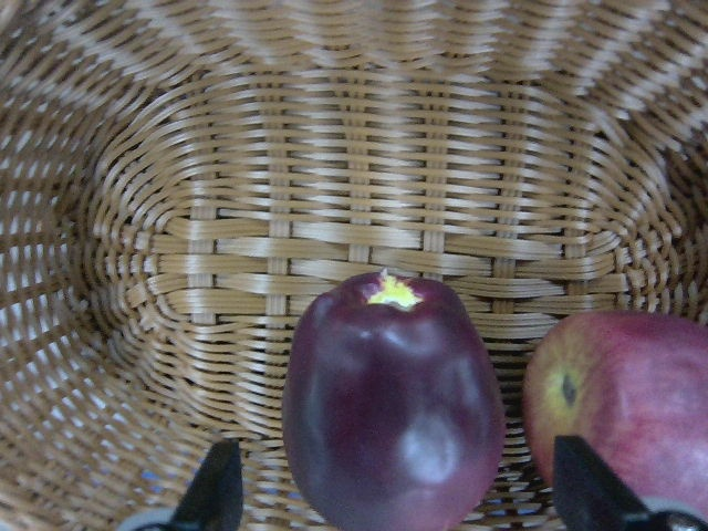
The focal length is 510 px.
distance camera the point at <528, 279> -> 0.222 metres
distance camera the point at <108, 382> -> 0.235 metres
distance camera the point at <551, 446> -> 0.182 metres
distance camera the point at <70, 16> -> 0.168 metres
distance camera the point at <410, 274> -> 0.221 metres
